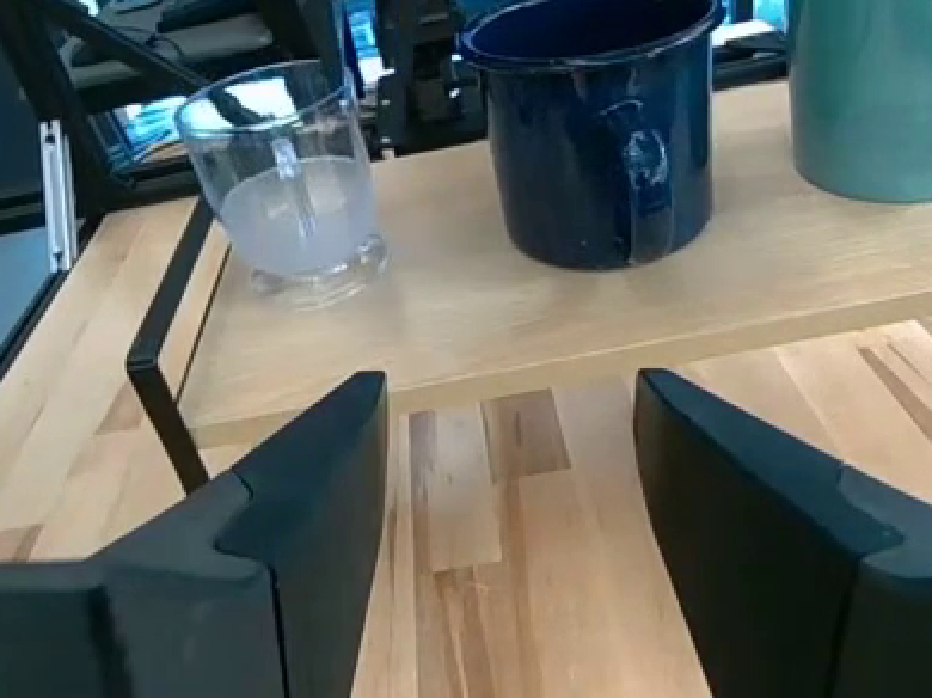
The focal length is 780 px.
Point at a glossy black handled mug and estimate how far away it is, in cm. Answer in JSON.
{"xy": [632, 209], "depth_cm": 27.5}
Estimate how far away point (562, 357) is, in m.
0.273
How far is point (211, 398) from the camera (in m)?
0.290
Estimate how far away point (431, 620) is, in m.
0.363
